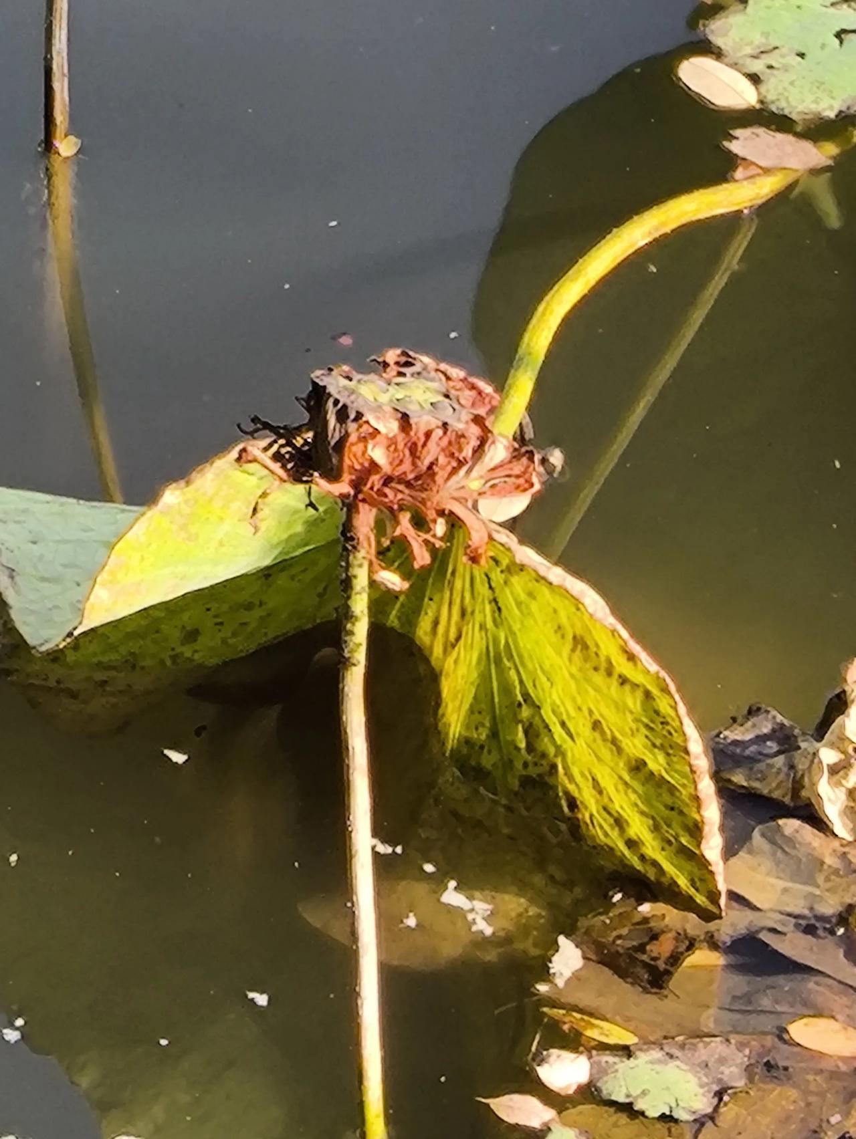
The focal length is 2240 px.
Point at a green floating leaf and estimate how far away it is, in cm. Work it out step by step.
Position in the image: (564, 708)
Endpoints: (435, 561), (718, 906)
Apparent size = √((718 - 435)² + (906 - 561)²) = 446 px
True size ≈ 14.8 cm
Distance from the camera = focal length · true size / apparent size = 2240 · 14.8 / 446 = 74.3 cm
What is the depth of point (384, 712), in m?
0.861
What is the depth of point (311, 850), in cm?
83.1
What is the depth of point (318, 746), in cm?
85.5
